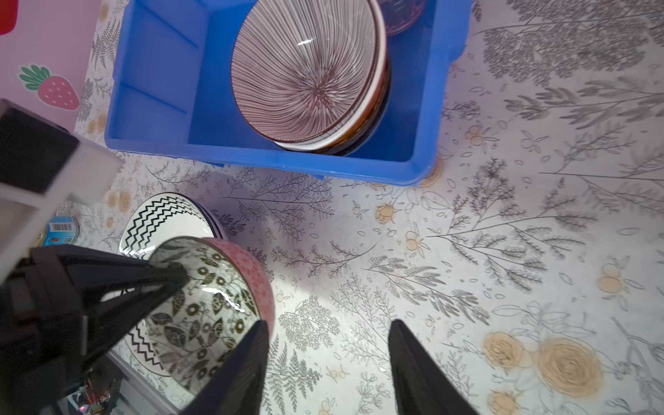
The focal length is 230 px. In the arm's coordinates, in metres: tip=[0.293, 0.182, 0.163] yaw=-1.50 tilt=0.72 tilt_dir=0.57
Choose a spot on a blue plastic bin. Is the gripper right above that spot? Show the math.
Blue plastic bin: pixel (424, 108)
Going straight down, the gripper lands at: (383, 277)
Error right in the image ≈ 0.044 m
Error up in the image ≈ 0.108 m
Image right, in the arm's axes = (cos(yaw), sin(yaw)) = (cos(-1.50), sin(-1.50)) = (0.071, -0.997)
Image up, in the arm's axes = (-sin(yaw), cos(yaw)) = (0.997, 0.071)
Move = error right × image right + error up × image up = 0.044 × (0.071, -0.997) + 0.108 × (0.997, 0.071) = (0.111, -0.036) m
Target = tip + move = (0.293, 0.182) + (0.111, -0.036) = (0.404, 0.146) m
Length of the move = √(0.111² + (-0.036)²) = 0.117 m
Lined up (within 0.02 m)? 0.117 ≥ 0.02, so no
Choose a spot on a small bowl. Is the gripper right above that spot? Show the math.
Small bowl: pixel (201, 312)
Going straight down, the gripper lands at: (383, 277)
Error right in the image ≈ -0.155 m
Error up in the image ≈ -0.026 m
Image right, in the arm's axes = (cos(yaw), sin(yaw)) = (cos(-1.50), sin(-1.50)) = (0.071, -0.997)
Image up, in the arm's axes = (-sin(yaw), cos(yaw)) = (0.997, 0.071)
Move = error right × image right + error up × image up = -0.155 × (0.071, -0.997) + (-0.026) × (0.997, 0.071) = (-0.037, 0.153) m
Target = tip + move = (0.293, 0.182) + (-0.037, 0.153) = (0.256, 0.335) m
Length of the move = √((-0.037)² + 0.153²) = 0.157 m
Lined up (within 0.02 m)? 0.157 ≥ 0.02, so no
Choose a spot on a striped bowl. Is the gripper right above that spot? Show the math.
Striped bowl: pixel (305, 72)
Going straight down, the gripper lands at: (383, 277)
Error right in the image ≈ -0.052 m
Error up in the image ≈ 0.175 m
Image right, in the arm's axes = (cos(yaw), sin(yaw)) = (cos(-1.50), sin(-1.50)) = (0.071, -0.997)
Image up, in the arm's axes = (-sin(yaw), cos(yaw)) = (0.997, 0.071)
Move = error right × image right + error up × image up = -0.052 × (0.071, -0.997) + 0.175 × (0.997, 0.071) = (0.171, 0.064) m
Target = tip + move = (0.293, 0.182) + (0.171, 0.064) = (0.464, 0.246) m
Length of the move = √(0.171² + 0.064²) = 0.183 m
Lined up (within 0.02 m)? 0.183 ≥ 0.02, so no
